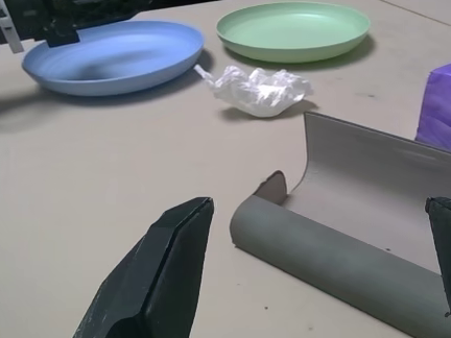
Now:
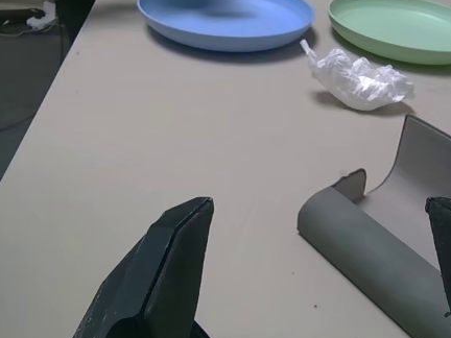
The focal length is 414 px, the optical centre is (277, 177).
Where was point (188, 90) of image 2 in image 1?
[96, 139]
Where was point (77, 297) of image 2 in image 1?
out of view
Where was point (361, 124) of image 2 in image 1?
[271, 130]
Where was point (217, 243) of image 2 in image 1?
hidden
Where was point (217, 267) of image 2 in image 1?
hidden
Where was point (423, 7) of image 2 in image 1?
[304, 9]
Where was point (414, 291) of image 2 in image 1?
[347, 267]
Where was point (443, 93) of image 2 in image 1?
[339, 83]
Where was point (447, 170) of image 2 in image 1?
[352, 152]
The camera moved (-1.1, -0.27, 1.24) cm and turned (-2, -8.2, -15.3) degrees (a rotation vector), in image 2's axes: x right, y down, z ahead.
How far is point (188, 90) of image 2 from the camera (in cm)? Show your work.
Same point in image 1: (96, 139)
Lens distortion: small
Corrected for the turn = (96, 139) rotated by (2, 8.2, 15.3) degrees = (179, 90)
Parallax in x = 179 - 188 = -9 px, too small to triangulate
Depth ≈ 34.0 cm
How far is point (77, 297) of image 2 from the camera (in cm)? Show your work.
Same point in image 1: out of view, so can't triangulate
Depth ≈ 18.3 cm
